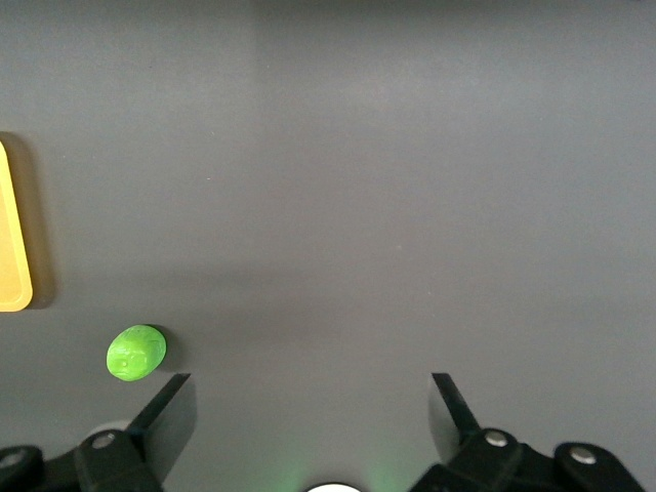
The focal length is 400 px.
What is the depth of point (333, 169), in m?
0.562
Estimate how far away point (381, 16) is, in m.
0.515
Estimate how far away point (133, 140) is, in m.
0.554
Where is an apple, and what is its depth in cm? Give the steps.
Position in the image: (135, 352)
Edge pixels: (118, 335), (153, 370)
Apparent span = √((153 − 118)² + (370 − 335)²) = 49 px
True span ≈ 7.3 cm
Distance from the camera = focal length × true span ÷ apparent span = 400 × 7.3 ÷ 49 = 59.6 cm
